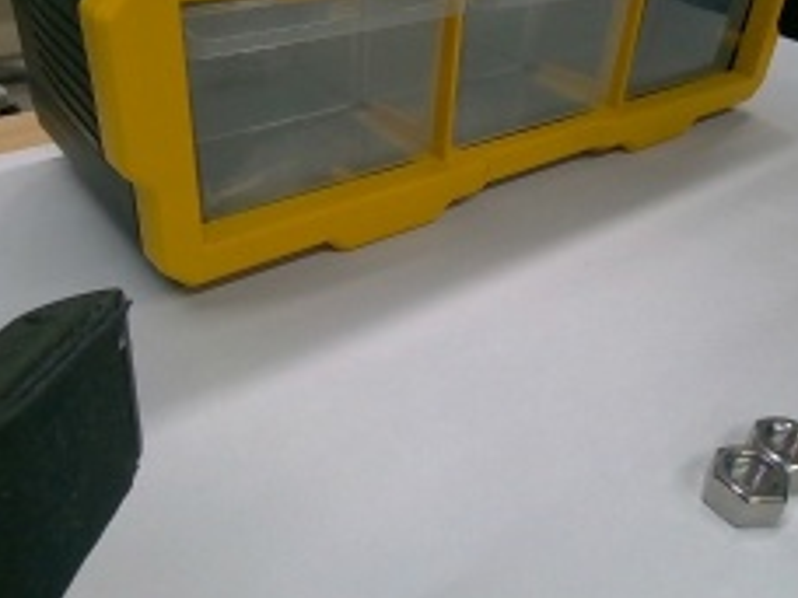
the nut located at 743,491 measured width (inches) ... 1
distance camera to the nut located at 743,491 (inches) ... 8
